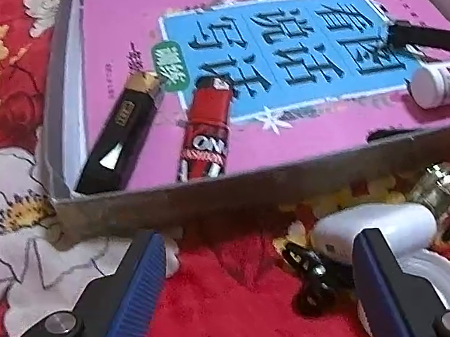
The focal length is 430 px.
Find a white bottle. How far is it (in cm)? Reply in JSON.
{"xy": [448, 82], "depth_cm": 23.9}
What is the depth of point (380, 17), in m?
0.324
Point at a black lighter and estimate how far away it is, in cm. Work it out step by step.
Location: (120, 135)
Edges: (102, 128), (142, 147)
Size in the image = sqrt((142 - 102)^2 + (147 - 128)^2) = 44 px
Physical size ≈ 2.2 cm
Depth = focal length * physical size / size in the image = 430 * 2.2 / 44 = 21.5 cm
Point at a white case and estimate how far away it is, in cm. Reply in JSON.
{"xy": [395, 225], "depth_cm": 16.8}
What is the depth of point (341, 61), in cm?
28.2
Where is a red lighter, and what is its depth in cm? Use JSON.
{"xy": [206, 137], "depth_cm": 21.7}
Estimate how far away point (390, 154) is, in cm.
20.7
